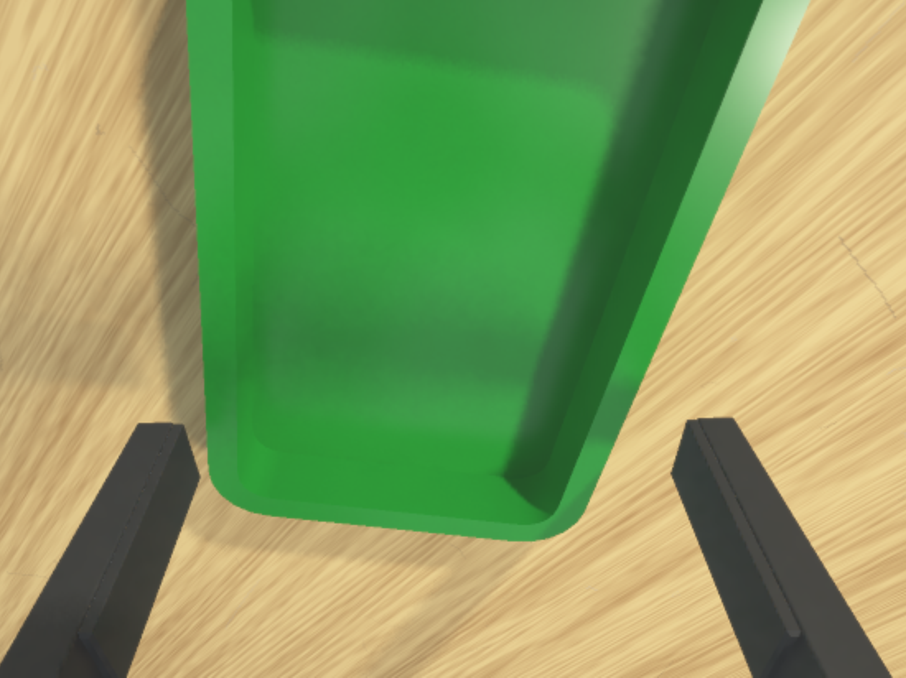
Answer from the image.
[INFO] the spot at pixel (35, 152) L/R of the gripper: Left.
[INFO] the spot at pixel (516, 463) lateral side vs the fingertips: Right.
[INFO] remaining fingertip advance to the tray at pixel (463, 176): 2.1 centimetres.
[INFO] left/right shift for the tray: Right: 0.5 centimetres.
